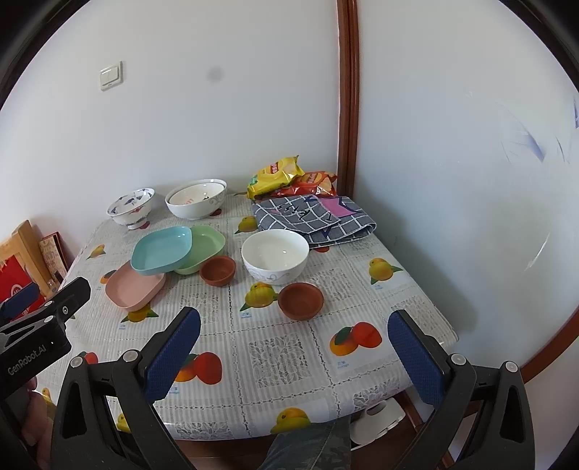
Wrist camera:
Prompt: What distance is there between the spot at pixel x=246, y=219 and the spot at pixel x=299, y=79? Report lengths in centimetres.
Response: 50.5

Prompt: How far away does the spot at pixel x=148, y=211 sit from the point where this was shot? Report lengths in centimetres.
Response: 58.0

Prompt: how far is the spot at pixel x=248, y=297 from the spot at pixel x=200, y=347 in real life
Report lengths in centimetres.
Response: 12.5

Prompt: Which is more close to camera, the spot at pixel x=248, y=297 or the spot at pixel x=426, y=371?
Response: spot at pixel x=426, y=371

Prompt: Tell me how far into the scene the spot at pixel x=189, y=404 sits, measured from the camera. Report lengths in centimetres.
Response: 22.2

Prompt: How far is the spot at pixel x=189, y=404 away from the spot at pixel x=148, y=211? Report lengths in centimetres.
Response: 57.4

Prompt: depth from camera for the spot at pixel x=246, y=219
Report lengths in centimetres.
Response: 58.3

